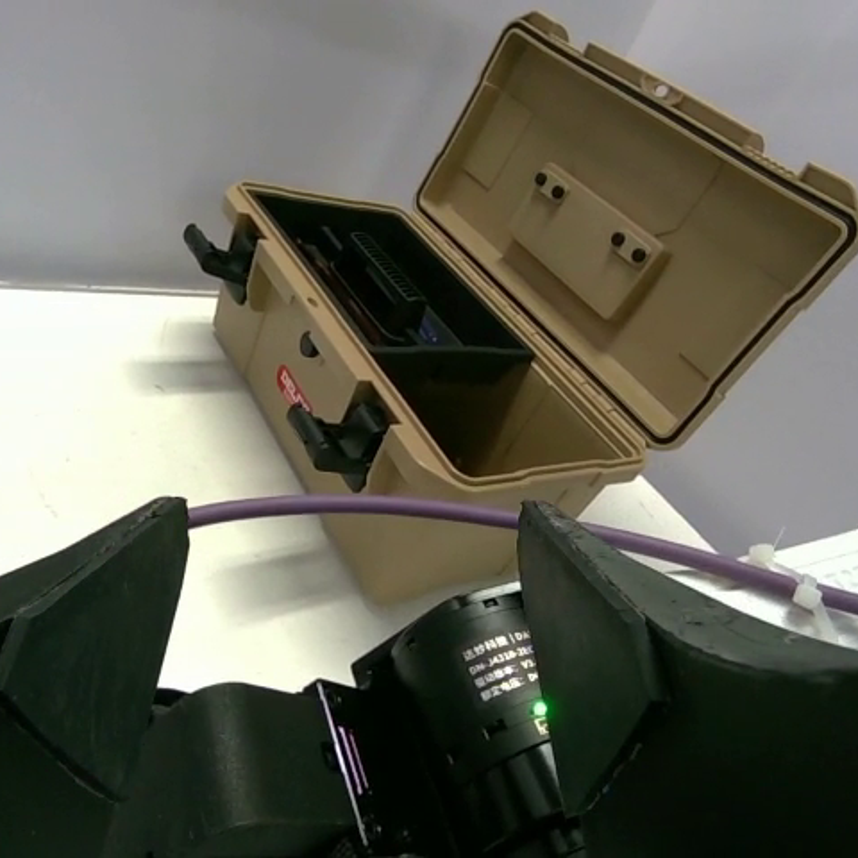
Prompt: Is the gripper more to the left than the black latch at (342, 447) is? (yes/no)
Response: No

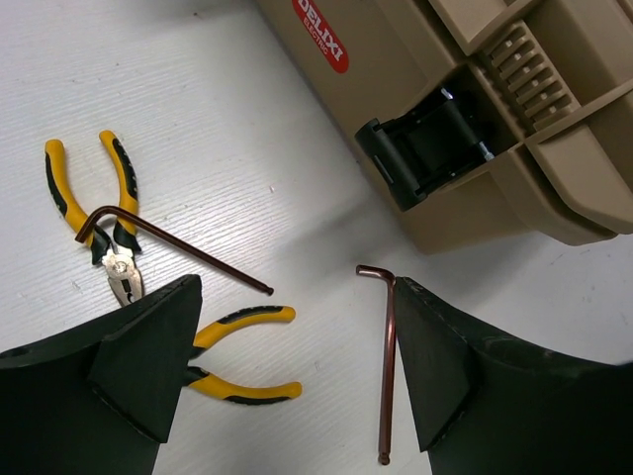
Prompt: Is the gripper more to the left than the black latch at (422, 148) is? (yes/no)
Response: Yes

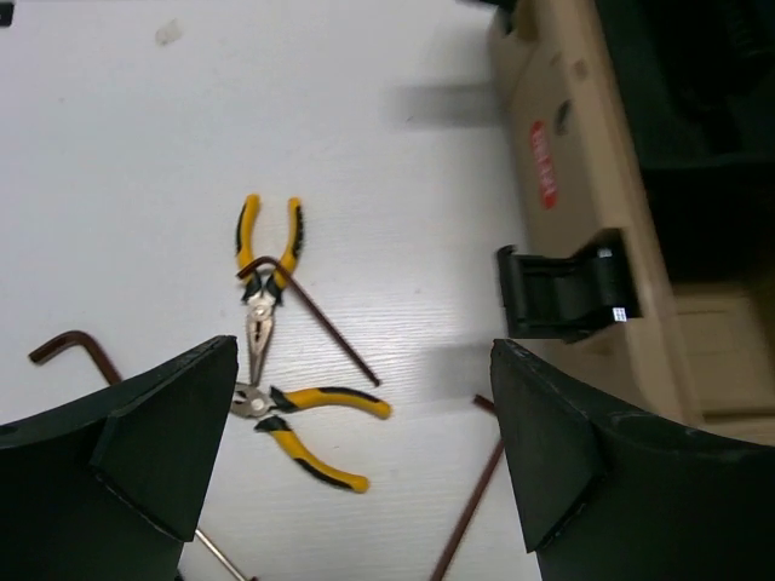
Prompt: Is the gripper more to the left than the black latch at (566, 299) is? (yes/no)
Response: Yes

